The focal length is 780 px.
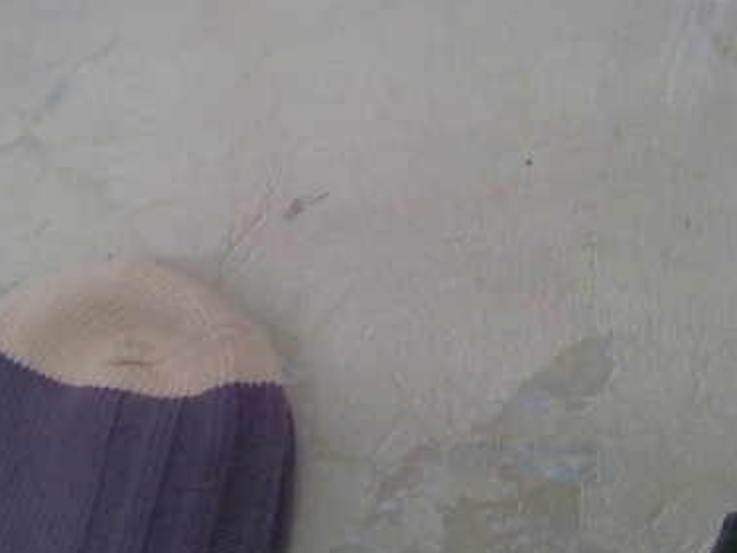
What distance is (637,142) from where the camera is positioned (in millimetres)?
233

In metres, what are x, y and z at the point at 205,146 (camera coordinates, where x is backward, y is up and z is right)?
(-0.237, 0.040, -0.050)

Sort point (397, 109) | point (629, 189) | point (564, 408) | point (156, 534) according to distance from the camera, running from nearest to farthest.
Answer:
point (156, 534)
point (564, 408)
point (629, 189)
point (397, 109)

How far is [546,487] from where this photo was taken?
0.17 m

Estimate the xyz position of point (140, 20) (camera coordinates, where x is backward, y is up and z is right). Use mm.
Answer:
(-282, 94, -84)

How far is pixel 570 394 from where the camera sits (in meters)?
0.18

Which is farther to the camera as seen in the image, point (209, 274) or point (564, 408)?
point (209, 274)

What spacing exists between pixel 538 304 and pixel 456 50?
0.354 ft

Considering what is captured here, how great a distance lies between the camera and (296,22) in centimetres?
27.7

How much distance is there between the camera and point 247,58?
0.27m

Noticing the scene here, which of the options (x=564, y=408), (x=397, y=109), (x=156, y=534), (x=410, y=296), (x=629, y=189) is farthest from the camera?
(x=397, y=109)

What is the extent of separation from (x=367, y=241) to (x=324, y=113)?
0.184ft

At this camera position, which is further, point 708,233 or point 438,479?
point 708,233

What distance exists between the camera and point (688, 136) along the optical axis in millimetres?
233

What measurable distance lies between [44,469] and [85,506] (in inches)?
0.52

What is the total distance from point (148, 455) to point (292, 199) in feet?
0.29

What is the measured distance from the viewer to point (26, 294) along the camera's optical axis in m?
0.18

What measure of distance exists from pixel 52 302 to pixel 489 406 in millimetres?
107

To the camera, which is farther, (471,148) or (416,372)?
(471,148)

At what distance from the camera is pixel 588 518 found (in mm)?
161

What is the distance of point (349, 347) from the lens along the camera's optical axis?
189 mm

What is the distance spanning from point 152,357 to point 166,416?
0.079 ft

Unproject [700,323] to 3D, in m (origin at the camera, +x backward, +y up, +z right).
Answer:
(-0.191, -0.011, 0.080)
